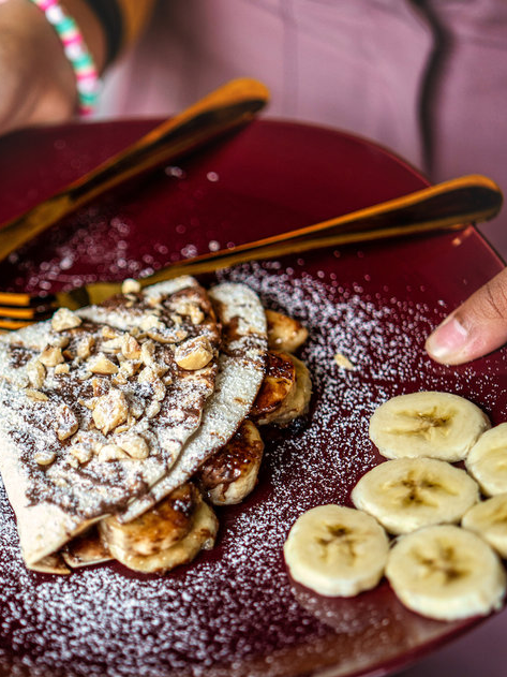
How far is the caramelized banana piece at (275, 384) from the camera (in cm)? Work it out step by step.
Opposite edges: (282, 354), (260, 424)
Physical size ~ 2.3 cm
Size in pixels = sqrt((282 - 260)**2 + (424 - 354)**2) = 73 px
Focal length ~ 1340 px
Distance from the camera = focal length * physical size / size in pixels = 1340 * 2.3 / 73 = 42.2 cm
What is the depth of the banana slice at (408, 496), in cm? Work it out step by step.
Opposite edges: (355, 506), (473, 479)
Physical size ~ 3.5 cm
Size in pixels = sqrt((473 - 355)**2 + (506 - 479)**2) = 121 px
Distance from the camera = focal length * physical size / size in pixels = 1340 * 3.5 / 121 = 38.8 cm
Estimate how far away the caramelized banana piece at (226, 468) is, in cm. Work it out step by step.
Opposite edges: (262, 440), (207, 500)
Physical size ~ 2.5 cm
Size in pixels = sqrt((262 - 207)**2 + (500 - 440)**2) = 81 px
Distance from the camera = focal length * physical size / size in pixels = 1340 * 2.5 / 81 = 41.4 cm
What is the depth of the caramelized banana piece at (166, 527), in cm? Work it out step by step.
Opposite edges: (110, 554), (213, 510)
Physical size ~ 3.2 cm
Size in pixels = sqrt((213 - 110)**2 + (554 - 510)**2) = 112 px
Distance from the camera = focal length * physical size / size in pixels = 1340 * 3.2 / 112 = 38.3 cm
